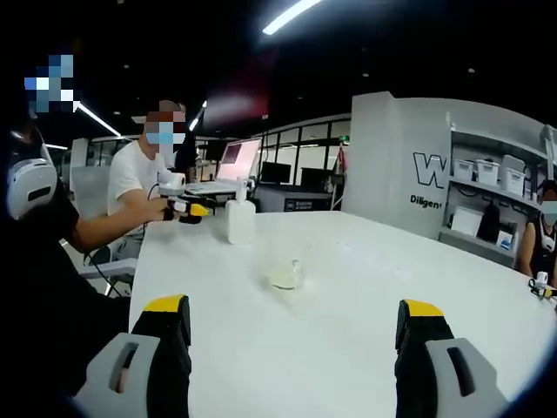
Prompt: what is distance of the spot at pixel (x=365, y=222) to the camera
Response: ~100.7cm.

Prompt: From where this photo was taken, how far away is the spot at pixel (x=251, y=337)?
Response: ~19.8cm.

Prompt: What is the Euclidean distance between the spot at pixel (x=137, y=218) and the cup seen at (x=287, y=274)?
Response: ~45.3cm.

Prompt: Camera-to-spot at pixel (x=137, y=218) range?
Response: ~39.9cm.

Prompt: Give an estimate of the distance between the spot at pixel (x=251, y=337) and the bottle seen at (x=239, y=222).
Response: ~35.3cm.

